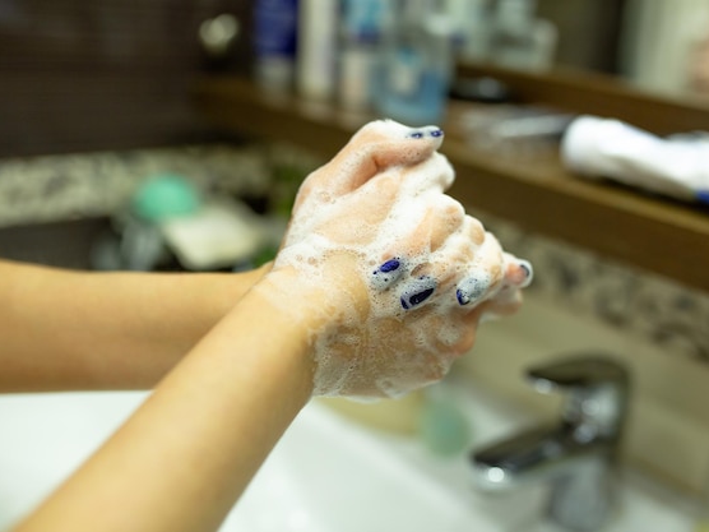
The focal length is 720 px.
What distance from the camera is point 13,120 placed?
0.91 meters

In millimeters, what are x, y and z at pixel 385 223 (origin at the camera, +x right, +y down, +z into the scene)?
(19, -25, 436)

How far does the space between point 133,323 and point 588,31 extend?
59cm

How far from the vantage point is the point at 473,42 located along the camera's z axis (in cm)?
89

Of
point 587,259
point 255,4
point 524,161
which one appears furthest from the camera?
point 255,4

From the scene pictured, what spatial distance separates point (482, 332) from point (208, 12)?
58cm

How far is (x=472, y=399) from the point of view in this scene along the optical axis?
35.5 inches

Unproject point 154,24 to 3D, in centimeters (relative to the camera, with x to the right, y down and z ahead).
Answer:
(-27, -32, 97)

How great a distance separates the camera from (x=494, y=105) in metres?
0.82

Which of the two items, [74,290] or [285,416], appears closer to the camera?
[285,416]

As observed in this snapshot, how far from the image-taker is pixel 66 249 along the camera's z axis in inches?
39.7

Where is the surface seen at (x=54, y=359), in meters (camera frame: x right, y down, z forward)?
(-0.22, 0.07, 0.52)

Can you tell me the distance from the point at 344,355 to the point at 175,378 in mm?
113

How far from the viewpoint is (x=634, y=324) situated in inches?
29.7

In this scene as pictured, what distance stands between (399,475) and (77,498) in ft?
1.66

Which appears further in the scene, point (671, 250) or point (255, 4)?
point (255, 4)

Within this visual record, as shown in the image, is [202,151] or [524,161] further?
[202,151]

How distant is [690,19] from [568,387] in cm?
39

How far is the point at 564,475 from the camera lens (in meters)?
0.70

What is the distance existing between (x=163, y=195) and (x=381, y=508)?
501 millimetres

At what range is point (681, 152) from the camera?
56 centimetres

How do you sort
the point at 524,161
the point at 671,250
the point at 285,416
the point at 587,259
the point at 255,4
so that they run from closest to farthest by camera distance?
the point at 285,416 → the point at 671,250 → the point at 524,161 → the point at 587,259 → the point at 255,4

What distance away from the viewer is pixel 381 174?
453mm
